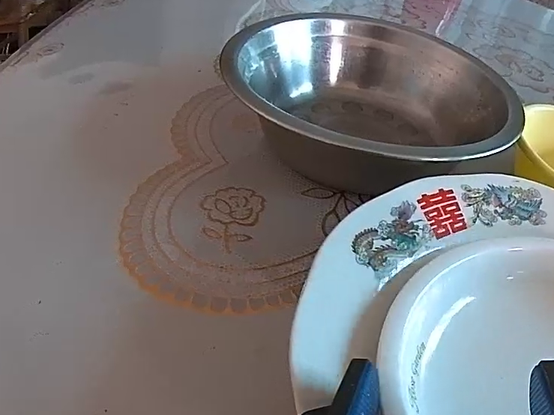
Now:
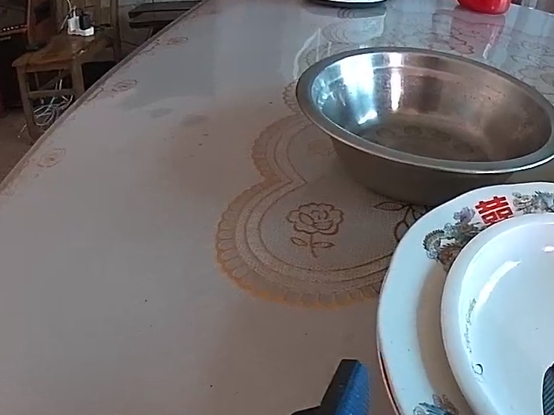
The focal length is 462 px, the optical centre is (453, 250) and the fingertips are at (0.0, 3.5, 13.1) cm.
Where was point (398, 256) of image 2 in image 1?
[324, 256]
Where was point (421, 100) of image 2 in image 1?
[363, 73]
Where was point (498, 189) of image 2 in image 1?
[444, 180]
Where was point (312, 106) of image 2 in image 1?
[237, 76]
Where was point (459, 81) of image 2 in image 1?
[407, 54]
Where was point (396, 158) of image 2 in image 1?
[330, 140]
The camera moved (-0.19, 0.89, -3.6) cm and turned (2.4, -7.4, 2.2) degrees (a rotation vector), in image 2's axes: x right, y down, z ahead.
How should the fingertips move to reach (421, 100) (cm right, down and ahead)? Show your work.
Match in image 1: (363, 73)
Lens distortion: too large to triangulate
Estimated depth ≈ 33.4 cm
Right of the camera ≈ -2.4 cm
Down from the camera ≈ -11.3 cm
From the fingertips = (right, down, depth) - fingertips = (-2.4, -11.3, 33.4) - (0.0, 3.5, 13.1) = (-2.4, -14.8, 20.3) cm
Is that point where the fingertips would close? no
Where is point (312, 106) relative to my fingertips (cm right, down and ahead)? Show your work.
Match in image 1: (237, 76)
Lens distortion: too large to triangulate
Estimated depth ≈ 24.7 cm
Right of the camera ≈ -8.1 cm
Down from the camera ≈ -8.2 cm
From the fingertips = (right, down, depth) - fingertips = (-8.1, -8.2, 24.7) - (0.0, 3.5, 13.1) = (-8.1, -11.7, 11.6) cm
Is that point where the fingertips would close? no
